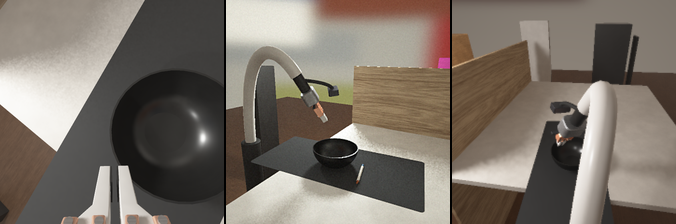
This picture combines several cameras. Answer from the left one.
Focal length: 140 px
### The bowl at (x=172, y=135) right of the gripper?
(A) Yes (B) No
(A) Yes

### Give the along-axis distance from the fingertip plane to the bowl at (x=172, y=135).
(A) 8 centimeters (B) 14 centimeters (C) 4 centimeters (D) 25 centimeters
(B) 14 centimeters

